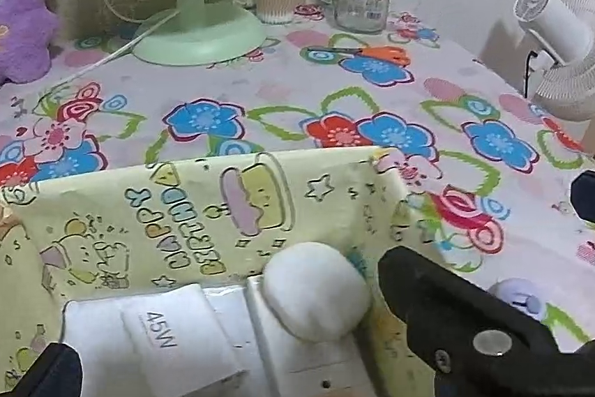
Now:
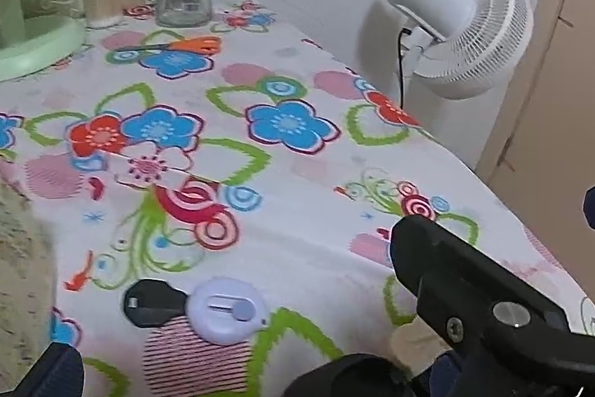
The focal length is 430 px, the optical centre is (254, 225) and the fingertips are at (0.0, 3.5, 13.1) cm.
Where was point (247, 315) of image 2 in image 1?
[537, 308]
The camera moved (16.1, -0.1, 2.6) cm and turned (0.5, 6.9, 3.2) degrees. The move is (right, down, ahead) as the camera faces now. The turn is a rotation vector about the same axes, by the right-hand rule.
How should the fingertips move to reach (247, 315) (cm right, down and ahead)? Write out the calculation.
In image 1: (537, 308)
Lens distortion: too large to triangulate
Estimated depth: about 22.5 cm
Right of the camera = (x - centre x) * depth / focal length = (247 - 254) * 22.5 / 430 = -0.4 cm
Down from the camera = (y - centre y) * depth / focal length = (315 - 225) * 22.5 / 430 = 4.7 cm
Offset = (right, down, depth) - fingertips = (-0.4, 4.7, 22.5) - (0.0, 3.5, 13.1) = (-0.4, 1.2, 9.4) cm
Would the fingertips close on that exact spot? no
